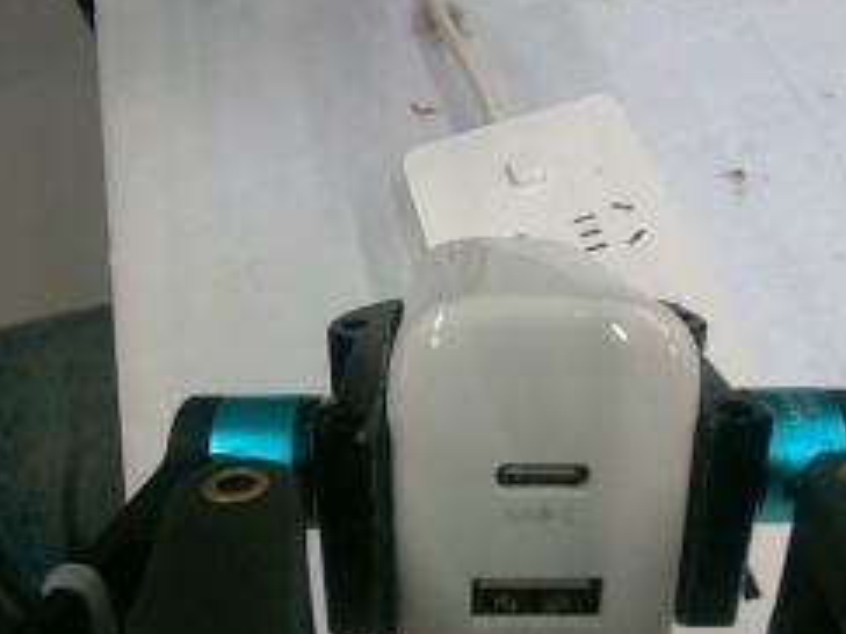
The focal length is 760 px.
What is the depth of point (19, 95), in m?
1.31
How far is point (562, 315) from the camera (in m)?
0.08
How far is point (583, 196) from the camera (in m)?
0.27
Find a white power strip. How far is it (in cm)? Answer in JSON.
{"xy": [544, 175], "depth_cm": 27.4}
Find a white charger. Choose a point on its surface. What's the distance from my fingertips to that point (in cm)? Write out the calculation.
Where the fingertips would meet: pixel (507, 447), depth: about 11.2 cm
White charger: pixel (544, 370), depth: about 8.2 cm
Ahead = object depth - fingertip depth = 8.2 - 11.2 = -3.0 cm
Right of the fingertips: about 0.2 cm
Down from the fingertips: about -1.0 cm
Straight-line distance = sqrt(ahead^2 + right^2 + down^2) = sqrt((-3.0)^2 + 0.2^2 + (-1.0)^2) = 3.2 cm
